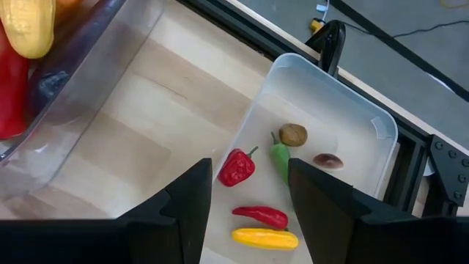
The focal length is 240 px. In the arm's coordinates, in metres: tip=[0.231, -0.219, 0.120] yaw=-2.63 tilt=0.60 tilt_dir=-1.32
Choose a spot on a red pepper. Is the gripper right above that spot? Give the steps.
Red pepper: pixel (238, 168)
Spot straight below the gripper: (223, 175)
Offset right in the picture ≈ 0.013 m
Offset up in the picture ≈ 0.007 m
Picture right, in the arm's axes = (cos(yaw), sin(yaw)) = (cos(-2.63), sin(-2.63)) = (-0.872, -0.490)
Picture up, in the arm's axes = (-sin(yaw), cos(yaw)) = (0.490, -0.872)
Move = offset right × picture right + offset up × picture up = 0.013 × (-0.872, -0.490) + 0.007 × (0.490, -0.872) = (-0.008, -0.012) m
Target = tip + move = (0.231, -0.219) + (-0.008, -0.012) = (0.223, -0.231) m
Length of the move = √((-0.008)² + (-0.012)²) = 0.014 m
Lined up (within 0.02 m)? 0.014 < 0.02, so yes
